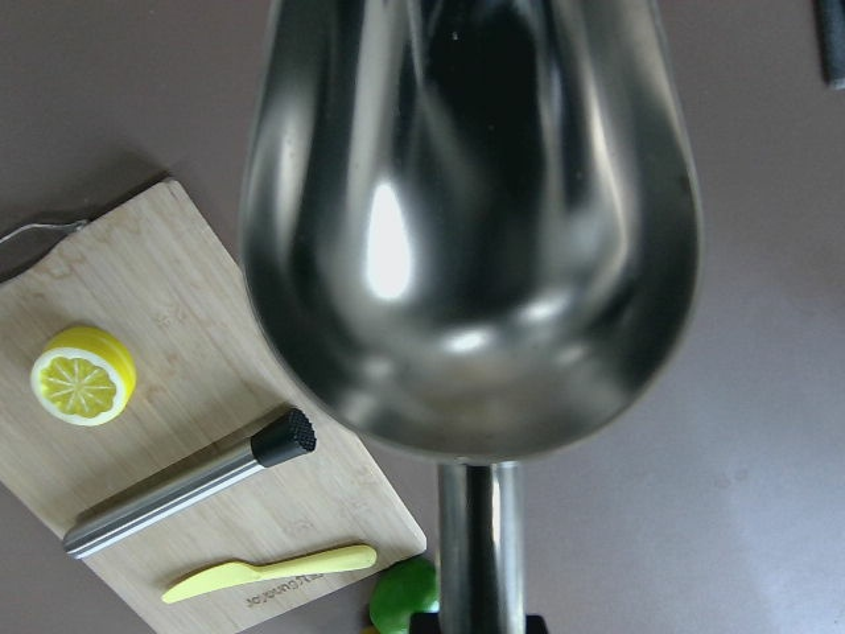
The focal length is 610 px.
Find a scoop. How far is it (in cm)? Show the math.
Position in the image: (470, 231)
Edge pixels: (258, 317), (684, 317)
Apparent span = 684 − 258 = 426 px
Real span ≈ 8.1 cm
Depth = focal length × real span / apparent span = 610 × 8.1 / 426 = 11.6 cm
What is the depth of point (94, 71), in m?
0.350
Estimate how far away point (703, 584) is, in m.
0.527
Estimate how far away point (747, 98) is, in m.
0.373
